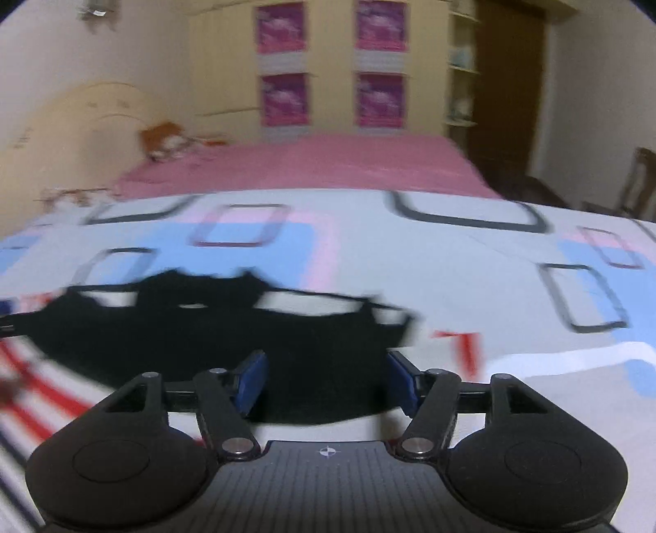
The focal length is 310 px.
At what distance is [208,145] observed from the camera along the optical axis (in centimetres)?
181.5

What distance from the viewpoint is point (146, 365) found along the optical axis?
0.203 meters

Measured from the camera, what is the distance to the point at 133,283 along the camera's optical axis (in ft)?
0.957

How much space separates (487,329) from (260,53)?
2378 mm

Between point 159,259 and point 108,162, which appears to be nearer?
point 159,259

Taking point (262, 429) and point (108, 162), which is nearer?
point (262, 429)

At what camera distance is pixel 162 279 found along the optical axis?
0.971 ft

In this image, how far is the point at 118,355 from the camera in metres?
0.207

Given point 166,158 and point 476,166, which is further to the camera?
point 476,166

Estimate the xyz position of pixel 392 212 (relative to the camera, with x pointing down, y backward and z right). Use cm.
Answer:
(-9.5, -40.4, 8.3)

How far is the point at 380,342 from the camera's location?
0.731 feet

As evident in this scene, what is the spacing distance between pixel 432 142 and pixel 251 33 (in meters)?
1.534

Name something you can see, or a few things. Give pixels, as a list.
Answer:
- red-and-white sleeve (26, 377)

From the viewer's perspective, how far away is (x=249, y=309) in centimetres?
25.6

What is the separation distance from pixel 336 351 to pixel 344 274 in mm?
104

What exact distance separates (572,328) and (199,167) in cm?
171.9

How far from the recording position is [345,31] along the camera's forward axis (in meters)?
1.629

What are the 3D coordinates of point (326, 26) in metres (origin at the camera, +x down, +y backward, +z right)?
(-1.799, -1.610, -0.034)
